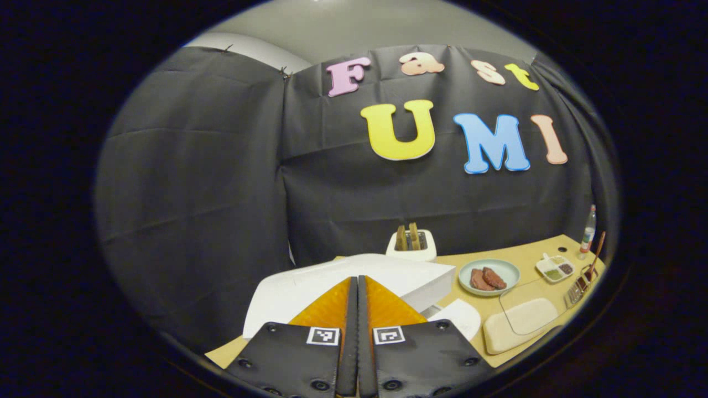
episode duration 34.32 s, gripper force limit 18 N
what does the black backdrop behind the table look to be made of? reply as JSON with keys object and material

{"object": "black backdrop", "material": "fabric"}

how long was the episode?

34.32 s

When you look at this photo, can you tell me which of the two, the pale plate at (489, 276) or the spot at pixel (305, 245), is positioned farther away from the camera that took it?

spot at pixel (305, 245)

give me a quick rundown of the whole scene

Fisheye view over a light wood-look table with a two-jaw gripper at the bottom of the frame. On the table are a white toaster with bread in it, a plate of brown meat-like pieces, a divided dish and a large white box-like object. Behind it hangs a black curtain with colorful letters reading Fast UMI.

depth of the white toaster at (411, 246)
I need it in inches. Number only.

18.3

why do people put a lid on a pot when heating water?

The lid traps heat and steam, so the water boils sooner.

